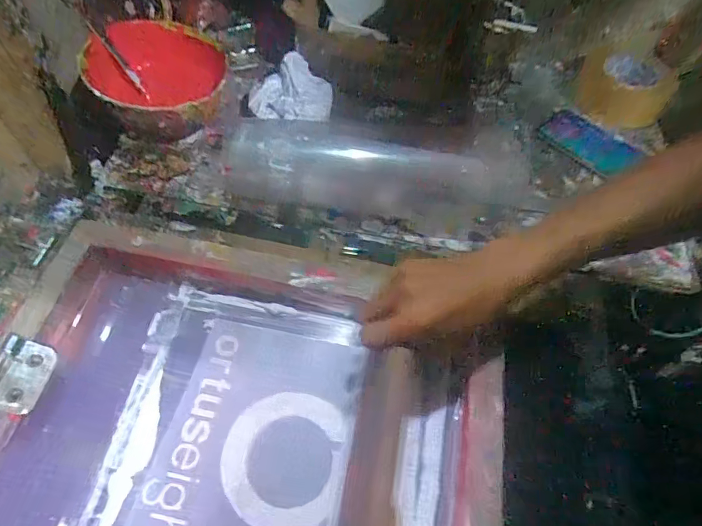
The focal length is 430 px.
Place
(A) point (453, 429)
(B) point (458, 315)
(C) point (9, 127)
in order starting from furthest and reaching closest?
1. (C) point (9, 127)
2. (A) point (453, 429)
3. (B) point (458, 315)

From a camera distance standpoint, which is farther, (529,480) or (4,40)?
(4,40)

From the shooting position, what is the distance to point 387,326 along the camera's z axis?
33.4cm

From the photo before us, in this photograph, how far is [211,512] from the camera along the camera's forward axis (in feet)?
1.16

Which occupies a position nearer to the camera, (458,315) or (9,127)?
(458,315)

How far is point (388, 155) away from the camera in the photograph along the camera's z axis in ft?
1.69

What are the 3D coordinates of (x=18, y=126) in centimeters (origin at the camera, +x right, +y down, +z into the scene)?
(-48.0, -19.5, 62.4)

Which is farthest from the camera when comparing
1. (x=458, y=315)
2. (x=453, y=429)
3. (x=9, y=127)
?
(x=9, y=127)

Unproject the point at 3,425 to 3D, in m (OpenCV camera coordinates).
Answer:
(-0.298, 0.140, 0.358)

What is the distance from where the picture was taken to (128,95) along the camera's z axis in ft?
1.96

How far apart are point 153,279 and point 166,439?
0.543 feet

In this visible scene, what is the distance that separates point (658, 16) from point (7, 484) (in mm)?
936

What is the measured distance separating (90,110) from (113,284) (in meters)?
0.35

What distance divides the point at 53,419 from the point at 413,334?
33.0cm

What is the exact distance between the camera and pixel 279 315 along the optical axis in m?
0.46

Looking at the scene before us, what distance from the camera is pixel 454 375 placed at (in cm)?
41.1

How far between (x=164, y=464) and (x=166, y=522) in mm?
46

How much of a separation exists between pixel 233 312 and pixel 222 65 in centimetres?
39.6

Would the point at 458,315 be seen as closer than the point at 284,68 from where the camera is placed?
Yes

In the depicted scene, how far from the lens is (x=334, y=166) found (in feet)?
1.68

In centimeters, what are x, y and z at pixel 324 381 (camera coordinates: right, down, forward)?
(-2.6, 11.9, 42.3)

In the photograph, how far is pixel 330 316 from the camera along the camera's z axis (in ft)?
1.50

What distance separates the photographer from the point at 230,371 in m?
0.42
